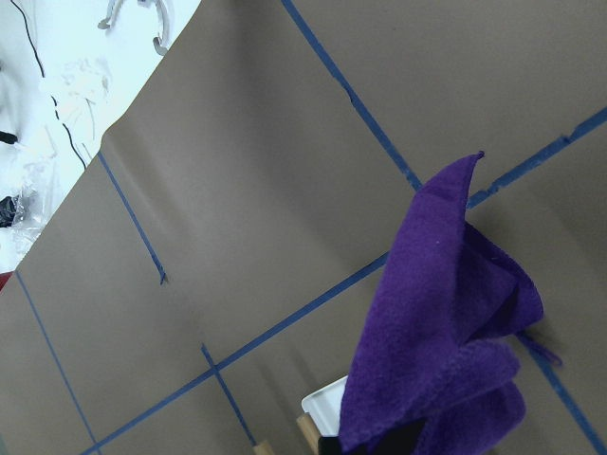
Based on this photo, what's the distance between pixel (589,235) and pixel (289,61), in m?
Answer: around 0.356 metres
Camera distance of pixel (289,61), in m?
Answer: around 0.511 metres
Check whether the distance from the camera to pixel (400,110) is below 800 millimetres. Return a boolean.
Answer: true
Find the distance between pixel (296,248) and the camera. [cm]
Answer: around 54.1 centimetres
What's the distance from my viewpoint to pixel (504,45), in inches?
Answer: around 15.4 inches
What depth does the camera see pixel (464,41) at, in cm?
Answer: around 40.9 centimetres
